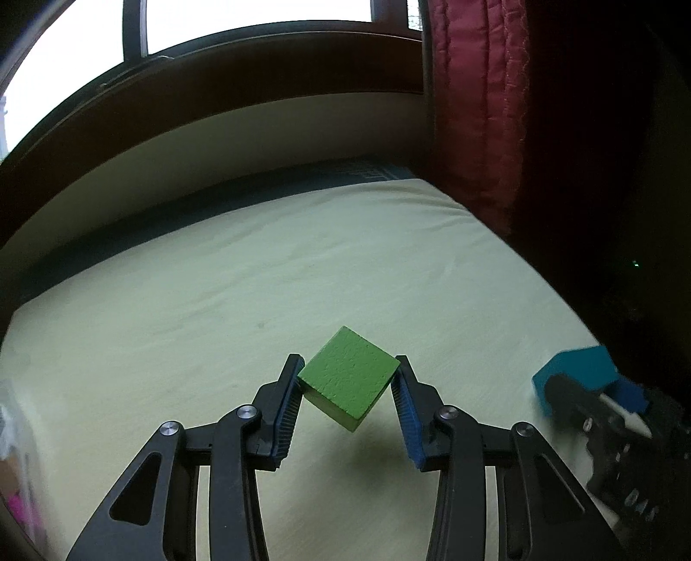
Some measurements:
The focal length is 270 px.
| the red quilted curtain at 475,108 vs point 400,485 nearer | point 400,485 |
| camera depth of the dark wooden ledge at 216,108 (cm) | 27.6 |
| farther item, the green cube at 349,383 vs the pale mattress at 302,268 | pale mattress |
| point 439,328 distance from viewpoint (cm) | 17.6 |
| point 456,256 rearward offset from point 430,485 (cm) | 11.9 |
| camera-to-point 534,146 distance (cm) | 21.0 |
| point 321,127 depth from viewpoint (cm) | 36.0 |
